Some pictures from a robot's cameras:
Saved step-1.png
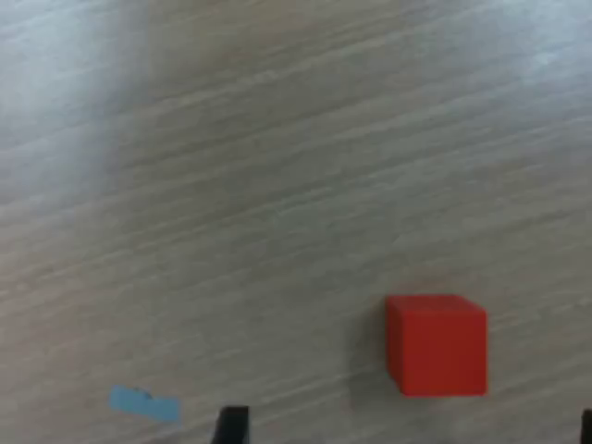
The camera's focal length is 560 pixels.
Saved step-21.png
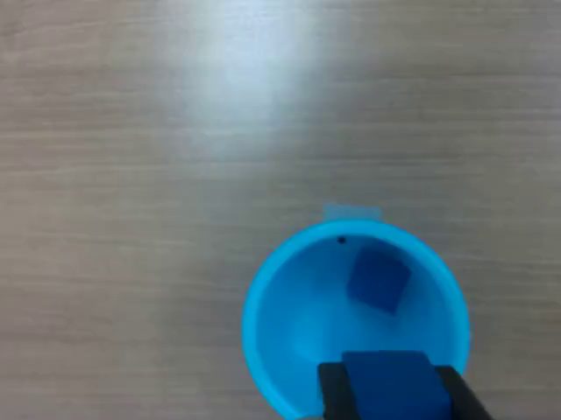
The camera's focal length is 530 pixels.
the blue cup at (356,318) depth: 0.306 m
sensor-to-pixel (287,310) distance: 0.300 m
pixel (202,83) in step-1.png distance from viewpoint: 0.185 m
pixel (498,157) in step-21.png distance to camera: 0.302 m
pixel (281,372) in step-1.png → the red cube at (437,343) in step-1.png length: 0.055 m
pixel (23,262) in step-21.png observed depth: 0.327 m
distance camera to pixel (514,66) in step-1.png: 0.189 m
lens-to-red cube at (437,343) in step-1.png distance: 0.166 m
